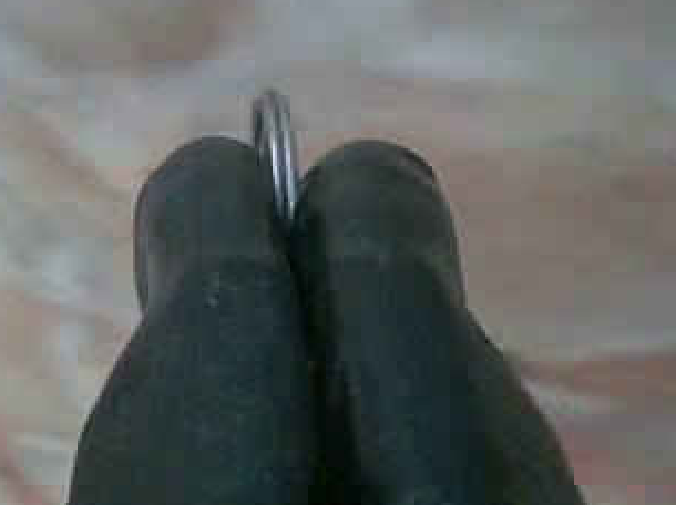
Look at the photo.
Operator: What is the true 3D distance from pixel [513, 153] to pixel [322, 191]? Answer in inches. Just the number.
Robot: 5.2
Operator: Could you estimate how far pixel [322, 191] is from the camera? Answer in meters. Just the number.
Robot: 0.089
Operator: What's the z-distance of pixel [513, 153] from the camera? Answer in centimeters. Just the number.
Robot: 21.3
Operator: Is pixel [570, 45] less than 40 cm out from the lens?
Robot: Yes
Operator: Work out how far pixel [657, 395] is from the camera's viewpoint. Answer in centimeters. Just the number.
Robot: 26.5
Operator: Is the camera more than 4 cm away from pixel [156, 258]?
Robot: Yes
